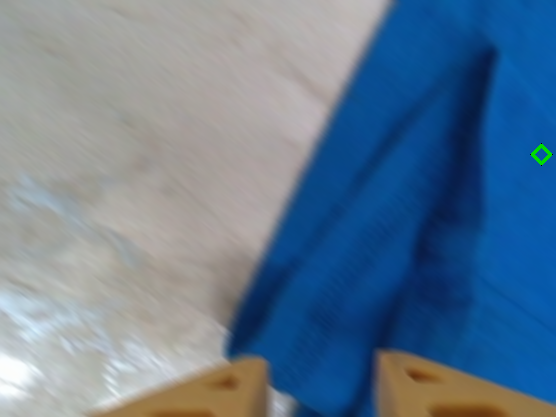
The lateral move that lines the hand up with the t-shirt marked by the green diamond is 0.080 m to the right.
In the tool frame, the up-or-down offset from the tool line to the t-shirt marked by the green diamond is 0.011 m up.
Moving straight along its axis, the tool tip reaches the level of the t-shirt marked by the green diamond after 0.093 m.
